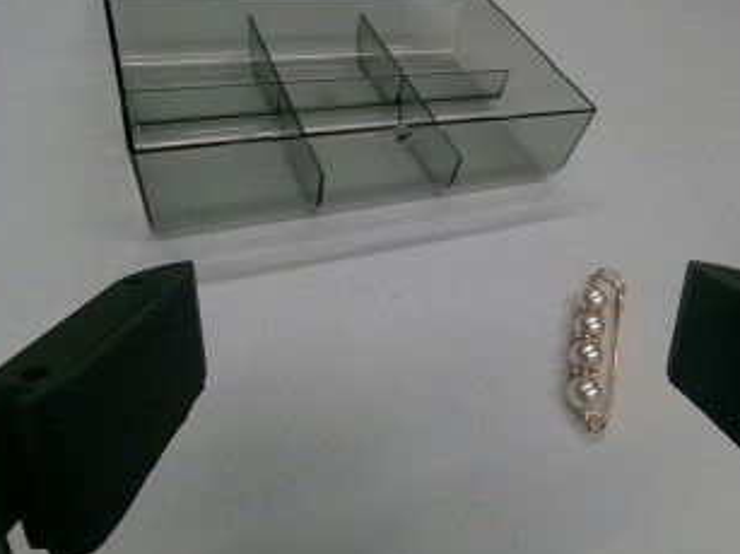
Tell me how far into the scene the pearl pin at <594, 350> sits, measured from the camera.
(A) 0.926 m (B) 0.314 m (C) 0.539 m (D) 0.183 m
D

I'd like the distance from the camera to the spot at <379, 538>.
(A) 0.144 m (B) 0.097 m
A

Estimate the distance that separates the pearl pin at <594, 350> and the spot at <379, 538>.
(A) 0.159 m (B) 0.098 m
B

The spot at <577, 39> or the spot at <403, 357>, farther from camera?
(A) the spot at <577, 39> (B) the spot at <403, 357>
A

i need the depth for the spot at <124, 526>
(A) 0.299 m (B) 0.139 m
B

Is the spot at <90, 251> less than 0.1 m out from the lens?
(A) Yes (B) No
B

